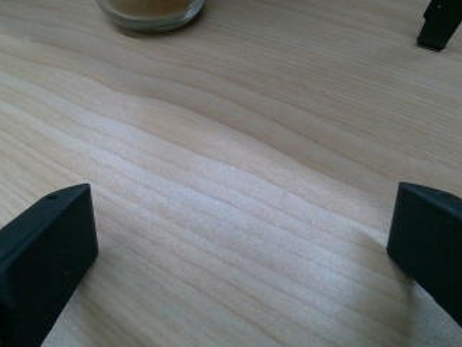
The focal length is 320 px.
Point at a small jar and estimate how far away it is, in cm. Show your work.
Position in the image: (152, 16)
Opposite edges: (109, 15), (195, 15)
Apparent size = 195 - 109 = 86 px
Actual size: about 4.2 cm
Depth = focal length * actual size / apparent size = 320 * 4.2 / 86 = 15.6 cm
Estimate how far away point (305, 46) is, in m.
0.151
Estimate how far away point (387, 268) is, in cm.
8.9
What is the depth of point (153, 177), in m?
0.105
